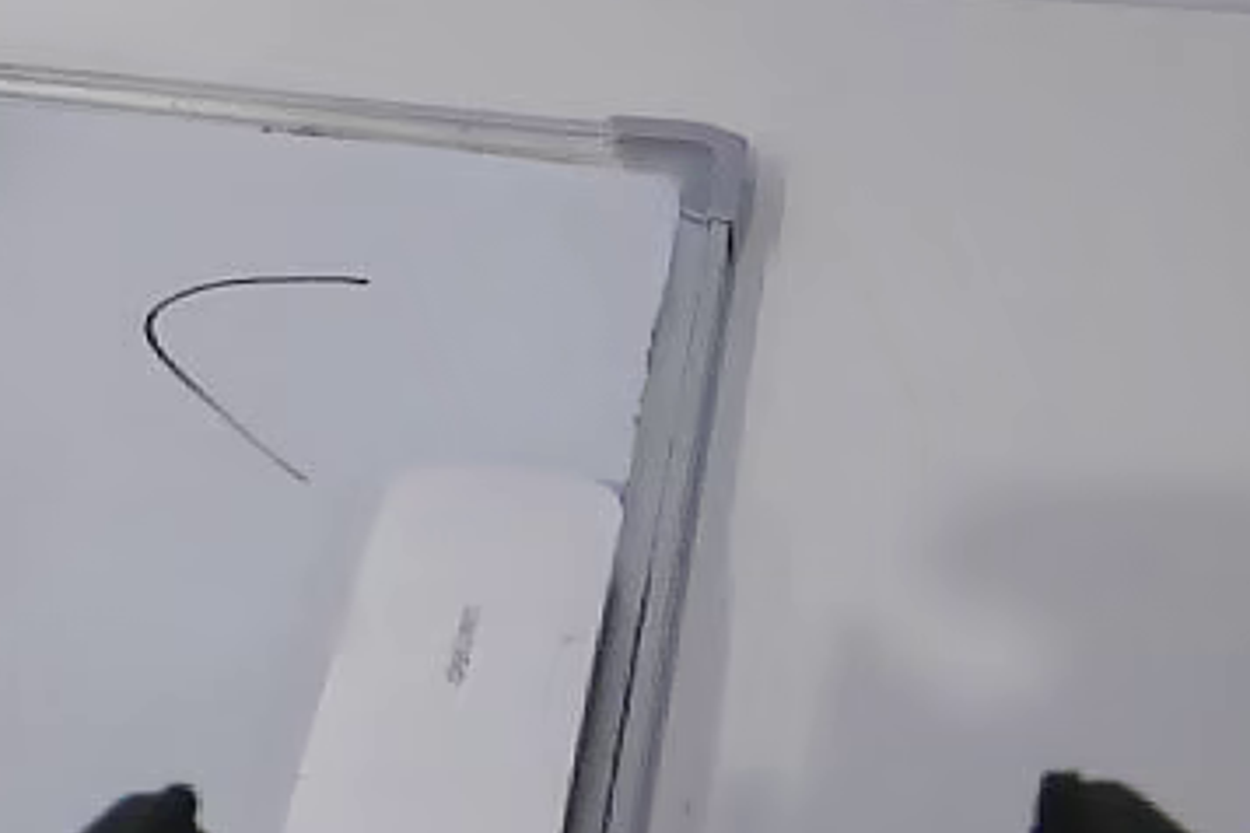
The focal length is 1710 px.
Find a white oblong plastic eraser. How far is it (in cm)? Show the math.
Position in the image: (439, 754)
Opposite edges: (326, 680), (577, 727)
Apparent size = sqrt((577 - 326)^2 + (727 - 680)^2) = 255 px
Physical size: about 6.0 cm
Distance = focal length * physical size / apparent size = 1710 * 6.0 / 255 = 40.2 cm
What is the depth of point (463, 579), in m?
0.42
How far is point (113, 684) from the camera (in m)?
0.44
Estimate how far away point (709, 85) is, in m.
0.60
